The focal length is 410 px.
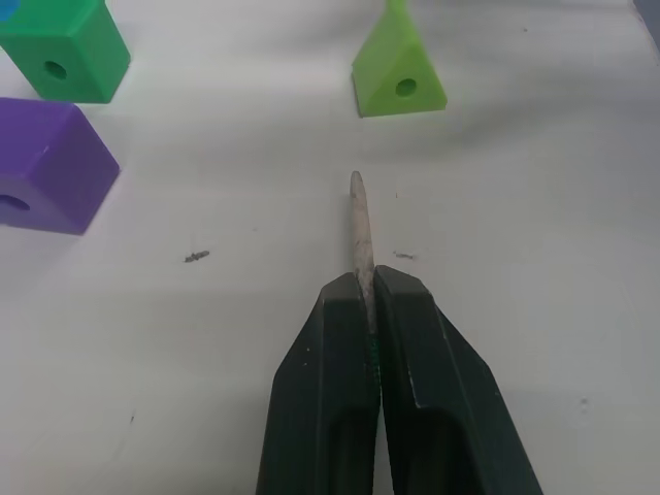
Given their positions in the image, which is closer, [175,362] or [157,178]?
[175,362]

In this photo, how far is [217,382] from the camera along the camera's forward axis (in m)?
0.099

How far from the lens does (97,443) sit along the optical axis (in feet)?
0.306

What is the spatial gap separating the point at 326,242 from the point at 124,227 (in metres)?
0.064

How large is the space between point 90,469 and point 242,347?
0.042m

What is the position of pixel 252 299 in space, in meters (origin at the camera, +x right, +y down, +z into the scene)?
(-0.021, 0.014, 0.110)

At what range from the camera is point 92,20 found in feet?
0.467

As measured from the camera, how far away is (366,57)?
0.151m

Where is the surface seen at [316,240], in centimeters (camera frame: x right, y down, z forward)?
(-0.4, -0.2, 11.9)

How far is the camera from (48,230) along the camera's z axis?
126 mm

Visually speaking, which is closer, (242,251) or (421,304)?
(421,304)

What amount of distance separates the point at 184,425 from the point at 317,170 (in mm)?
84

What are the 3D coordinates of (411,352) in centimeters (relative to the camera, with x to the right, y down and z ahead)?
(1.3, 1.7, 6.5)

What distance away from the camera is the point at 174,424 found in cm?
9.5

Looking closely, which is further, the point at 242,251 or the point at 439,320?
the point at 242,251

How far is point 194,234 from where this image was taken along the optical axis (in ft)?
0.407

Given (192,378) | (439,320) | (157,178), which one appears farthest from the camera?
(157,178)

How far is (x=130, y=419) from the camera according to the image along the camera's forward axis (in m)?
0.096

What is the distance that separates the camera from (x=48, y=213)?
117mm

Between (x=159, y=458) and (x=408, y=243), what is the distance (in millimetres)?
83

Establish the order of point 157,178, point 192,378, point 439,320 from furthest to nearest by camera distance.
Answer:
point 157,178
point 192,378
point 439,320

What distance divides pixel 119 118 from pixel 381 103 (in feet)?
0.325
